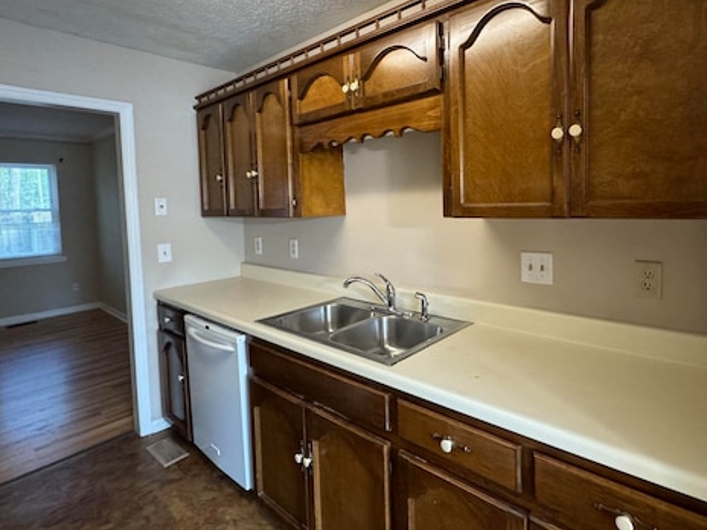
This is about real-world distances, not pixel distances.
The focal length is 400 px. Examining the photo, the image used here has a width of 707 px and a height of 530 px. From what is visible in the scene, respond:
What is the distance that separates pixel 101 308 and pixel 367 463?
5.86 meters

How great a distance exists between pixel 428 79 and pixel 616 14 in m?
0.58

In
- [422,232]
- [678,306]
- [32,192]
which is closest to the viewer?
[678,306]

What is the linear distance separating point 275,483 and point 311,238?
49.1 inches

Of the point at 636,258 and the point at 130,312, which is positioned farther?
the point at 130,312

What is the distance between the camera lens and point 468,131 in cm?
123

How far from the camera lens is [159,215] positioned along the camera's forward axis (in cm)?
268

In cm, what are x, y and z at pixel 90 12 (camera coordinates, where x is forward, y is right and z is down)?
(199, -124, -122)

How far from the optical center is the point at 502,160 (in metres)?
1.16

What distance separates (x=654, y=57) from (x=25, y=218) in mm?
6656

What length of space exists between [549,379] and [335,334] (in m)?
0.85

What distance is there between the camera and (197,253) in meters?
2.87

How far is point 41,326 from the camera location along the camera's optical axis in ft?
17.7

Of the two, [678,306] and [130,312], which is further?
[130,312]

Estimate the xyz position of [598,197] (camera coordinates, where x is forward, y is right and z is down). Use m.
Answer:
(0.98, 0.65, -0.18)

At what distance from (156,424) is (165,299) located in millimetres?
833

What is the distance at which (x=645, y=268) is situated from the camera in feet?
3.88

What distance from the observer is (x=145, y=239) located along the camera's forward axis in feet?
8.64

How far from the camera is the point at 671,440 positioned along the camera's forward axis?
0.81 metres

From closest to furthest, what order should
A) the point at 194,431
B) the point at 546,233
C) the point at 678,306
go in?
the point at 678,306
the point at 546,233
the point at 194,431

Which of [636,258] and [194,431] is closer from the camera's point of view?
[636,258]

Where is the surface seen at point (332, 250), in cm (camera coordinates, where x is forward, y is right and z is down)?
(233, -10, -10)

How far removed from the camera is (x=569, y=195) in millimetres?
1031
